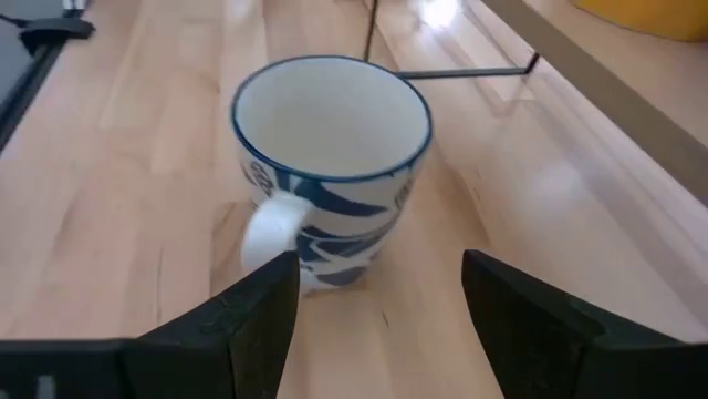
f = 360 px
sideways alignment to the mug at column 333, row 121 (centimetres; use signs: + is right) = -2.0
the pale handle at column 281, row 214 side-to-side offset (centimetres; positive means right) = -3.5
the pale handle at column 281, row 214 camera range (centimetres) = 13.0
